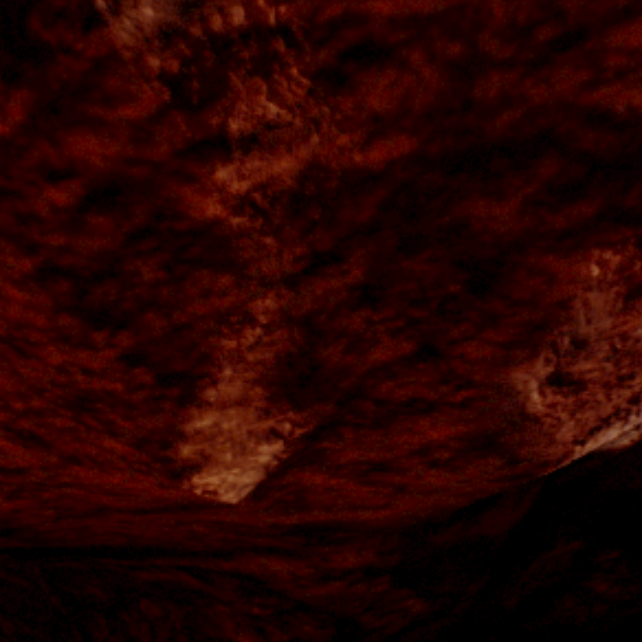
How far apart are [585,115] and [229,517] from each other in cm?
267

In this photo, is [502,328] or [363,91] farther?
[502,328]

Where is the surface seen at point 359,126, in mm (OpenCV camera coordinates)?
(115, -589, 2188)

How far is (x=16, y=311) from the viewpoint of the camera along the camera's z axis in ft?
7.90

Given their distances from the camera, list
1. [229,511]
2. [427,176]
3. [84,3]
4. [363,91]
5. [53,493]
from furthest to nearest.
[229,511]
[53,493]
[427,176]
[363,91]
[84,3]

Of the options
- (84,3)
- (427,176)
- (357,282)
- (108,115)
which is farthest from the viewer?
(357,282)

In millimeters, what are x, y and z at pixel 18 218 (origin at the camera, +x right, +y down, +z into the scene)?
(-923, -307, 2138)

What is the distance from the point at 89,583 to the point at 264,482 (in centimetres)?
284

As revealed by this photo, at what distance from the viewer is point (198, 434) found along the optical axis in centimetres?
277

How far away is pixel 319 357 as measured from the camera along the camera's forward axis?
2.76 meters

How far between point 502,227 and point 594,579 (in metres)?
4.73

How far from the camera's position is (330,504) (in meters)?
3.73

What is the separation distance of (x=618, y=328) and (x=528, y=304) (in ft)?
1.61

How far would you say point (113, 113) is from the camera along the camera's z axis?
190 cm

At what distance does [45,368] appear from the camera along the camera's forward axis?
2.56 m

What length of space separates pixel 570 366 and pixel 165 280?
177 cm

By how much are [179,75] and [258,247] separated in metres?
0.63

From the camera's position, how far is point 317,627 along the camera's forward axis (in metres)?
5.08

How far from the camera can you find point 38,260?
2236mm

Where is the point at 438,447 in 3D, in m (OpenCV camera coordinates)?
(0.56, 0.61, 3.37)

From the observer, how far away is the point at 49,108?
1.89 metres

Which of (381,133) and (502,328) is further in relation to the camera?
(502,328)
